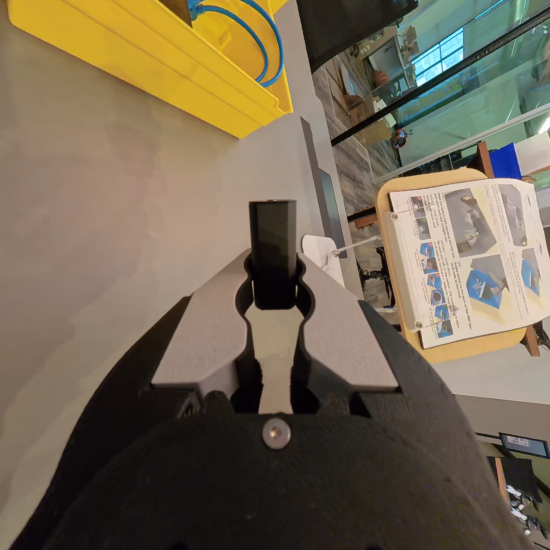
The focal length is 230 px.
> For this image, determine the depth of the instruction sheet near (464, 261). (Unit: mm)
roughly 424 mm
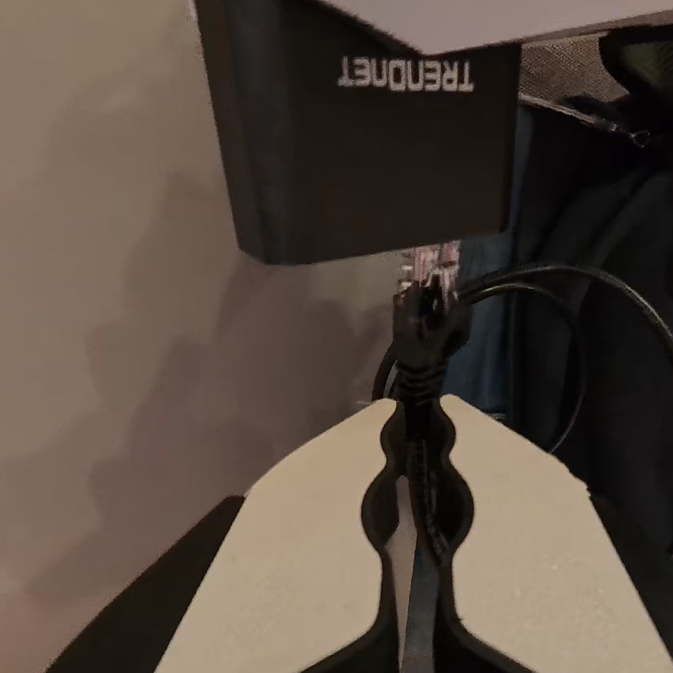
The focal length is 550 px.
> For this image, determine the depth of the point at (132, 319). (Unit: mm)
roughly 237 mm
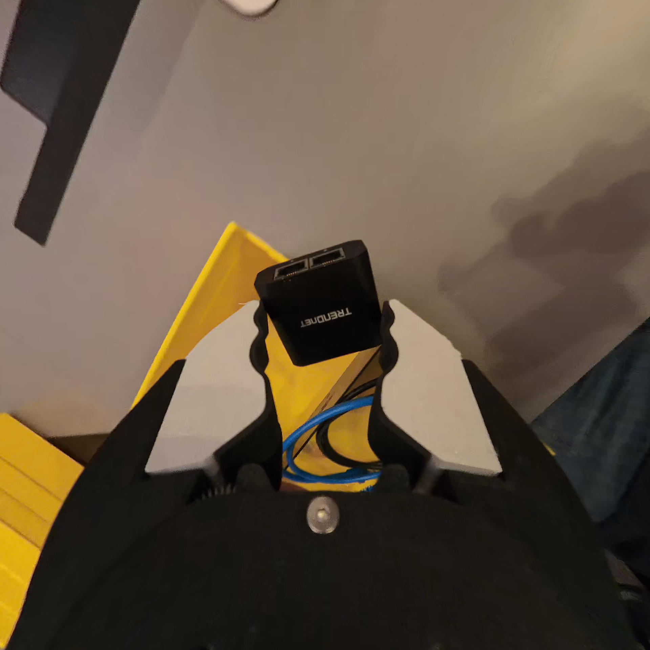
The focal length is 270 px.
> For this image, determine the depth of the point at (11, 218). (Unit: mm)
roughly 340 mm
